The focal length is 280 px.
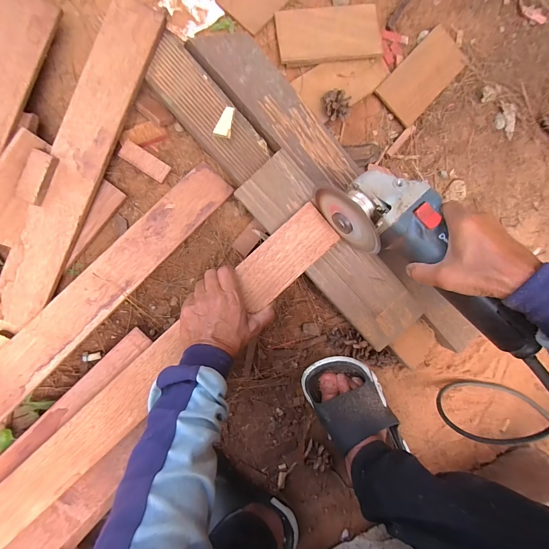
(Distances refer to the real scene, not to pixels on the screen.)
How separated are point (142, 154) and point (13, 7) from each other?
21.6 centimetres

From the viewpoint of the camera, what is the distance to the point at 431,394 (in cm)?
47.1

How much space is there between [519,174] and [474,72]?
7.30 inches

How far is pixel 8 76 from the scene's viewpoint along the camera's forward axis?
13.65 inches

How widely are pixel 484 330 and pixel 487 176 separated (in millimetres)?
306

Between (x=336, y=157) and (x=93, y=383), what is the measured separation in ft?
1.525

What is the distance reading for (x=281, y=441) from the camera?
0.455 meters

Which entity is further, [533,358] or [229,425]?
[229,425]

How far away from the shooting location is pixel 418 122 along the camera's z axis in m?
0.455

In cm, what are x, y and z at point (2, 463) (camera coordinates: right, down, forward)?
(-36.8, 25.5, 37.4)

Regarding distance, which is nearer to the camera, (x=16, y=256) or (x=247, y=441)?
(x=16, y=256)

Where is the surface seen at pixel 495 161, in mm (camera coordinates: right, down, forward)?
(373, -191, 466)

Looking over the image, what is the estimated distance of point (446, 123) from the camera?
455 mm

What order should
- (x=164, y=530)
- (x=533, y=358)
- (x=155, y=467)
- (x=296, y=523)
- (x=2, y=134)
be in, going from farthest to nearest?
(x=296, y=523), (x=2, y=134), (x=533, y=358), (x=155, y=467), (x=164, y=530)

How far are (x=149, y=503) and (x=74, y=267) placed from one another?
0.338m

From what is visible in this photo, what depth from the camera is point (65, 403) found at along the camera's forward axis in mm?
381

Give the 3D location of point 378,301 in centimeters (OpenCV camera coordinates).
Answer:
(14.9, 3.9, 39.5)

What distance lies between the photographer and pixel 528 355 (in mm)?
290

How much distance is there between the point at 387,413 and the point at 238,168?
42.9 cm

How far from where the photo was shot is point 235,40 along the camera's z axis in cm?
36.9

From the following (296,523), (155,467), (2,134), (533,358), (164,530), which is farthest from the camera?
(296,523)

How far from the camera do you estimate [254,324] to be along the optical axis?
1.159 ft

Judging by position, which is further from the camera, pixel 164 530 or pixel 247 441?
pixel 247 441
